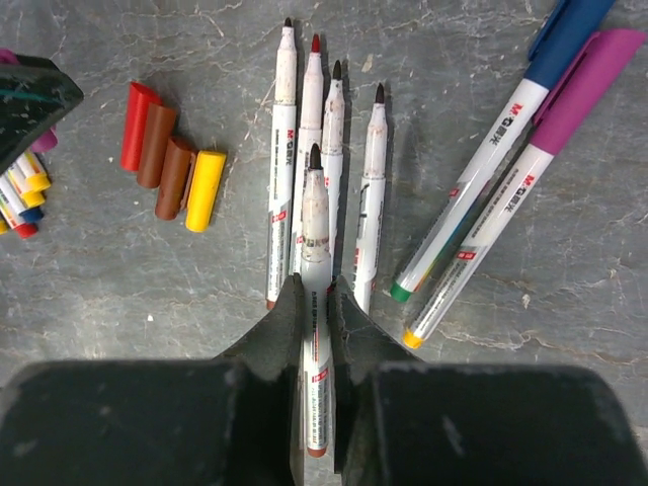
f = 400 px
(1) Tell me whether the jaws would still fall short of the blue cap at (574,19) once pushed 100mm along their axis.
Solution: no
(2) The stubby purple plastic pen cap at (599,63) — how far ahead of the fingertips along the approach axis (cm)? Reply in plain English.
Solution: Counting only the direction the gripper points, the stubby purple plastic pen cap at (599,63) is ahead of the jaw tips by 4.2cm.
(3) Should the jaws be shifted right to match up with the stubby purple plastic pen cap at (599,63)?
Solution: yes
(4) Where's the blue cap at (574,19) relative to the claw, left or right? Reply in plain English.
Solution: Compared with the jaws, the blue cap at (574,19) is off to the right.
